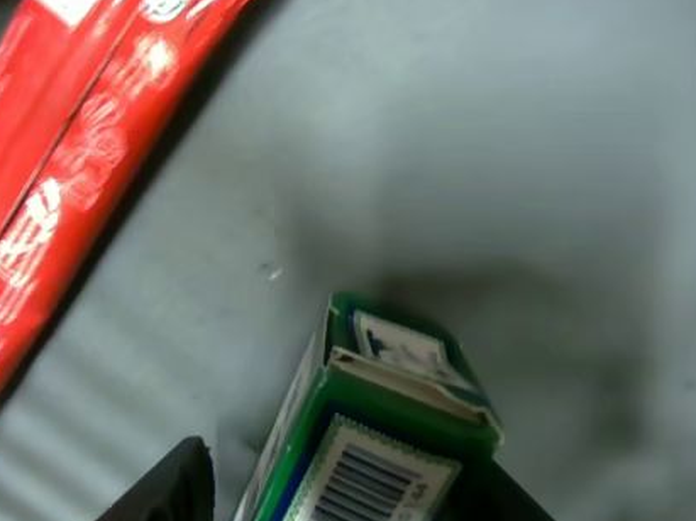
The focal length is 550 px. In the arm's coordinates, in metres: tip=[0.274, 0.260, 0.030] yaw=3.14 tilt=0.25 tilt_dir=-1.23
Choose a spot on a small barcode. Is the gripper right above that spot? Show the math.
Small barcode: at (368, 488)
Going straight down, the gripper lands at: (324, 466)
Error right in the picture: about 0.008 m
Error up in the picture: about 0.011 m (measured in the arm's xy plane; from this camera angle, the point appears below the landing spot)
Picture right, in the arm's axes = (cos(yaw), sin(yaw)) = (cos(3.14), sin(3.14)) = (-1.000, 0.002)
Picture up, in the arm's axes = (-sin(yaw), cos(yaw)) = (-0.002, -1.000)
Move = error right * picture right + error up * picture up = 0.008 * (-1.000, 0.002) + 0.011 * (-0.002, -1.000) = (-0.008, -0.011) m
Target = tip + move = (0.274, 0.260) + (-0.008, -0.011) = (0.266, 0.249) m
Length of the move = sqrt((-0.008)^2 + (-0.011)^2) = 0.014 m
Lined up (within 0.02 m)? 0.014 < 0.02, so yes
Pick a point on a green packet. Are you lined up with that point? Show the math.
Green packet: at (386, 422)
Going straight down, the gripper lands at: (324, 466)
Error right in the picture: about 0.010 m
Error up in the picture: about 0.021 m
Picture right, in the arm's axes = (cos(yaw), sin(yaw)) = (cos(3.14), sin(3.14)) = (-1.000, 0.002)
Picture up, in the arm's axes = (-sin(yaw), cos(yaw)) = (-0.002, -1.000)
Move = error right * picture right + error up * picture up = 0.010 * (-1.000, 0.002) + 0.021 * (-0.002, -1.000) = (-0.010, -0.021) m
Target = tip + move = (0.274, 0.260) + (-0.010, -0.021) = (0.264, 0.239) m
Length of the move = sqrt((-0.010)^2 + (-0.021)^2) = 0.023 m
Lined up (within 0.02 m)? 0.023 >= 0.02, so no
